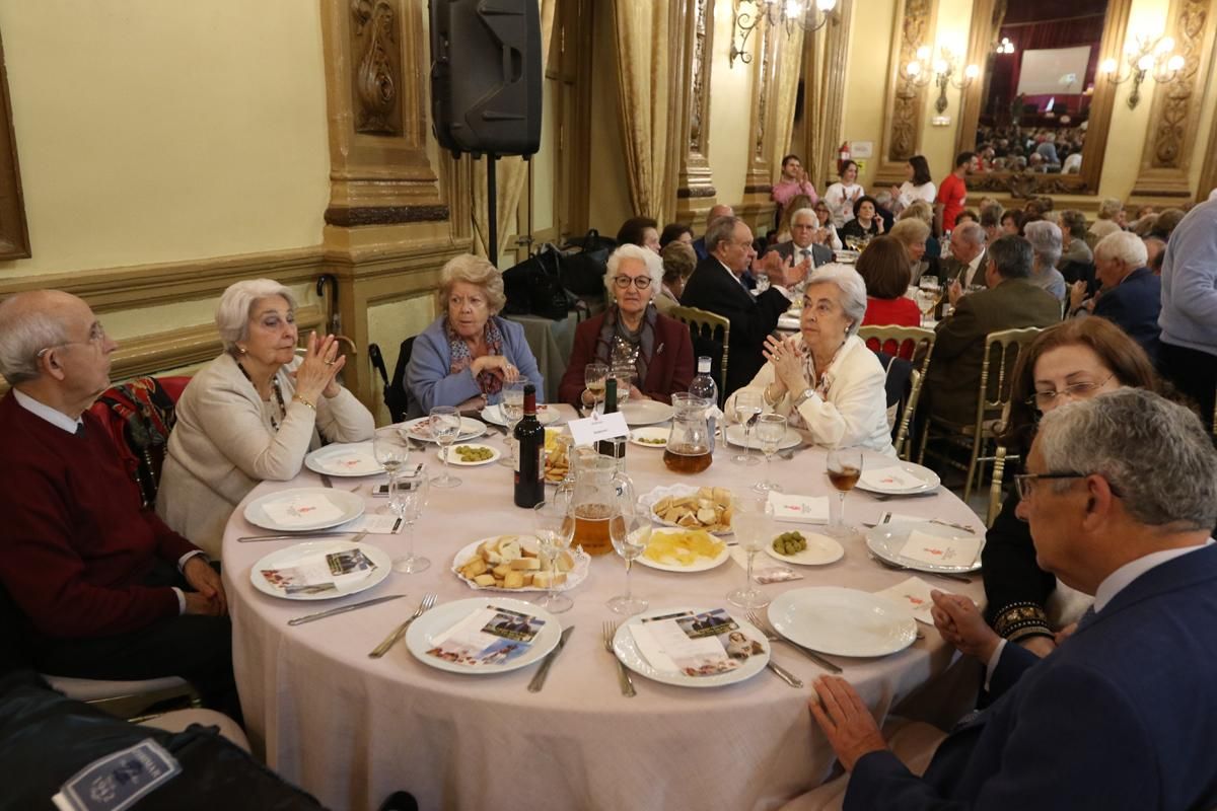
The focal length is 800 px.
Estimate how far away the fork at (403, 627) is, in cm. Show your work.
Edge pixels: (435, 594), (372, 658)
Actual span ~ 15.3 cm
Span in pixels = sqrt((435 - 372)**2 + (658 - 594)**2) = 90 px
Distance = focal length * actual span / span in pixels = 800 * 15.3 / 90 = 136.0 cm
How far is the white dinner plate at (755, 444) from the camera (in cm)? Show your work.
Edge pixels: (725, 437), (803, 438)
Actual span ~ 22.9 cm
Span in pixels = sqrt((803 - 725)**2 + (438 - 437)**2) = 78 px
Distance = focal length * actual span / span in pixels = 800 * 22.9 / 78 = 234.9 cm
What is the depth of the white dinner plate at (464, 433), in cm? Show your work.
Edge pixels: (403, 431), (488, 428)
Actual span ~ 25.5 cm
Span in pixels = sqrt((488 - 403)**2 + (431 - 428)**2) = 85 px
Distance = focal length * actual span / span in pixels = 800 * 25.5 / 85 = 240.0 cm
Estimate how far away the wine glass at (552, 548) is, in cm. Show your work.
Edge pixels: (559, 485), (559, 613)
Actual span ~ 23.8 cm
Span in pixels = 613 - 485 = 128 px
Distance = focal length * actual span / span in pixels = 800 * 23.8 / 128 = 148.8 cm
